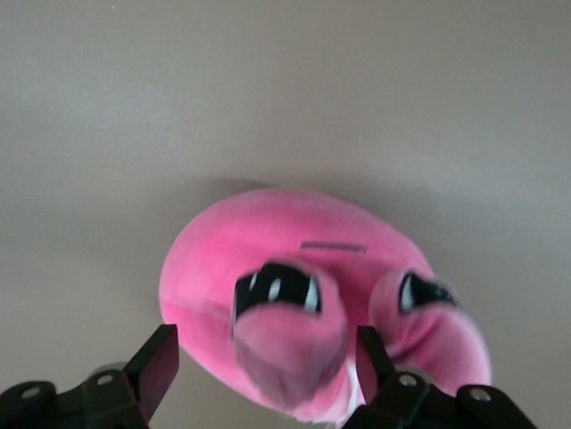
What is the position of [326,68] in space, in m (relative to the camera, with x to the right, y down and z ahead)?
(0.030, -0.120, 0.275)

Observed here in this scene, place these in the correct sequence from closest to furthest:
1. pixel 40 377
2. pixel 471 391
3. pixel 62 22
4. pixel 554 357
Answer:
1. pixel 471 391
2. pixel 62 22
3. pixel 40 377
4. pixel 554 357

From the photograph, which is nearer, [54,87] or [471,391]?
[471,391]

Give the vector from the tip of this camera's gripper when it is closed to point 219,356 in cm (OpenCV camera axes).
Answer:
(-3.0, 1.9, 4.0)

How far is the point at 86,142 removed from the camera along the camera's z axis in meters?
0.268

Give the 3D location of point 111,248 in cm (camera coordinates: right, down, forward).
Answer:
(-14.5, 2.4, 28.4)

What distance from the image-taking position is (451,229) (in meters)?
0.310

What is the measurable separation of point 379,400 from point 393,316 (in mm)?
71

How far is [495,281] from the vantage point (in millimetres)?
324

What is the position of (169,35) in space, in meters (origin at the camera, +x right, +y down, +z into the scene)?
(-0.090, -0.138, 0.260)

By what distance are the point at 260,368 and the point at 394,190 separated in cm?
19.6

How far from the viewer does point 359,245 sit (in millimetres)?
201

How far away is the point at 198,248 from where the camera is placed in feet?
0.738

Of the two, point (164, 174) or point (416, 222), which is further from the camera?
point (416, 222)

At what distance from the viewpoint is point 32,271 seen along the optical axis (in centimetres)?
28.1

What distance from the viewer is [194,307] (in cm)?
20.6

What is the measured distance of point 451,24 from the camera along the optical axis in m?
0.278

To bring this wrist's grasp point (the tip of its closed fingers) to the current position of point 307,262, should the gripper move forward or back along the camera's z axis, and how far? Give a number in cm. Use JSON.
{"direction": "forward", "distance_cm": 3.2}

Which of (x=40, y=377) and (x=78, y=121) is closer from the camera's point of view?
(x=78, y=121)

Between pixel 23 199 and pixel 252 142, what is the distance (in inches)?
7.31

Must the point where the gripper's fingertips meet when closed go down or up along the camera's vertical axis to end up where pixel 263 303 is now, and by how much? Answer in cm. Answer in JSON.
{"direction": "up", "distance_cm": 2.0}

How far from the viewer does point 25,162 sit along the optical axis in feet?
0.872

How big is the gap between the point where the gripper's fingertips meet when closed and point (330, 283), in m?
0.047

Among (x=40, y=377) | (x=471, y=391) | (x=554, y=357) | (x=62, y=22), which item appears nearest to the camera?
(x=471, y=391)

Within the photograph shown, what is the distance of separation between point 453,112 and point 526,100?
6.7cm

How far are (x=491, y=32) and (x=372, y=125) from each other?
12.4 centimetres

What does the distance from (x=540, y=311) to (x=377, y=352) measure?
0.987 ft
